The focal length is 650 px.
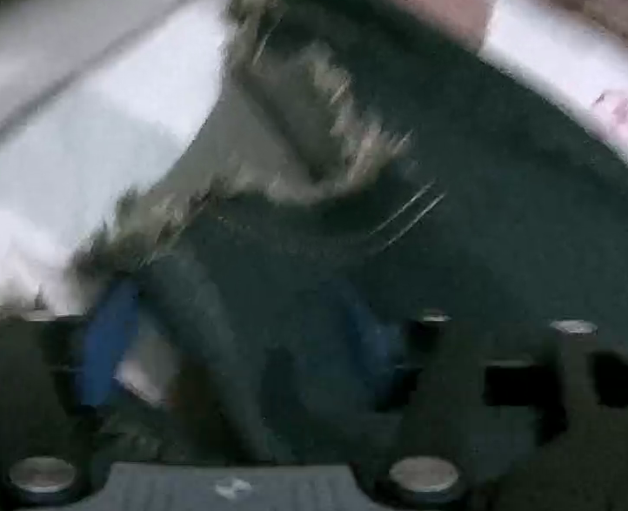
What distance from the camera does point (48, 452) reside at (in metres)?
0.065

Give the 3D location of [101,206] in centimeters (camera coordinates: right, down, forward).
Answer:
(-7.4, -1.6, 21.9)

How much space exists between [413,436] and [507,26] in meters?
0.356

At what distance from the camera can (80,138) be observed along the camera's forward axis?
0.227m

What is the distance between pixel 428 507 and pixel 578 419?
0.95 inches

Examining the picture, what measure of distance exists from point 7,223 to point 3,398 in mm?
147

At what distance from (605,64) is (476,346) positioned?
375 millimetres

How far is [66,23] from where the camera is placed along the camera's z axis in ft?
0.701

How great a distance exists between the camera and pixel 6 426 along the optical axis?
6.8 cm

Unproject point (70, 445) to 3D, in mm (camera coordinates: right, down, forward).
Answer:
(-26, 22, 68)

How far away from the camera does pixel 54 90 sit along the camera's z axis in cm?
23.1

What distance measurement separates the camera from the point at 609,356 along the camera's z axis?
3.60 inches

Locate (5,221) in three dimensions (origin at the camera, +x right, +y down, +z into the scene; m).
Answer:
(-0.104, -0.009, 0.202)

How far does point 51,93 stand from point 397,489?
0.217m

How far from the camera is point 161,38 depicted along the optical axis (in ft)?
0.862

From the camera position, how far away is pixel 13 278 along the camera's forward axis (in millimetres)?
195

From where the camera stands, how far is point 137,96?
0.245 m
